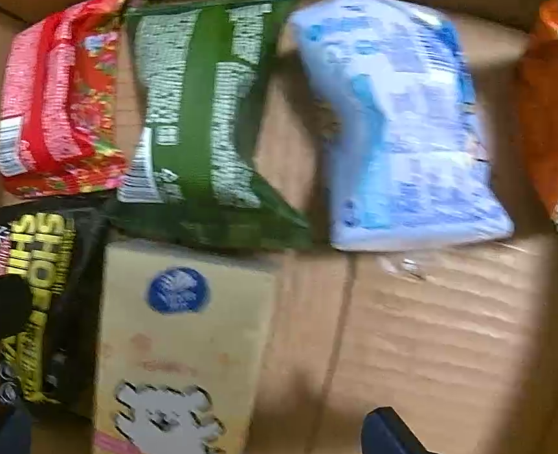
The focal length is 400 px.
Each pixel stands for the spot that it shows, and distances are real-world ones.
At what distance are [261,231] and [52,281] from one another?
10.2 cm

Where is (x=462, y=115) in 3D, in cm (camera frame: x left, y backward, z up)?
(-6.4, -12.5, 4.0)

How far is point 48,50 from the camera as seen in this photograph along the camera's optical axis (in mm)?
156

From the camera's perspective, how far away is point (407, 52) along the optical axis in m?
0.12

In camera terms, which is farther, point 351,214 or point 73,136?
point 73,136

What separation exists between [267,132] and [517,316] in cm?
13.5

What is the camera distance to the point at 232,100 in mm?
133

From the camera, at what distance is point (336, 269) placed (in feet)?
0.55

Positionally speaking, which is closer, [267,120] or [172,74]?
[172,74]

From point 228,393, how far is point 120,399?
4.4cm

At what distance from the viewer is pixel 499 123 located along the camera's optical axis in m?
0.15

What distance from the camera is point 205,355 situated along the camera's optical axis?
13.6 centimetres

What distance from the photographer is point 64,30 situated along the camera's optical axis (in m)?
0.15

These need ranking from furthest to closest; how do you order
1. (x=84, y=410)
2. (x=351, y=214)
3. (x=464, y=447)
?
1. (x=84, y=410)
2. (x=464, y=447)
3. (x=351, y=214)

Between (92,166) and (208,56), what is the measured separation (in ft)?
0.25

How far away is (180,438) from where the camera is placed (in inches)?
5.38

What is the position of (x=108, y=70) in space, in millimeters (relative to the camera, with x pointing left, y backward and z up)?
(78, -174, 79)

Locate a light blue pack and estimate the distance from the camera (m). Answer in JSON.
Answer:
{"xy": [399, 122], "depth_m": 0.120}
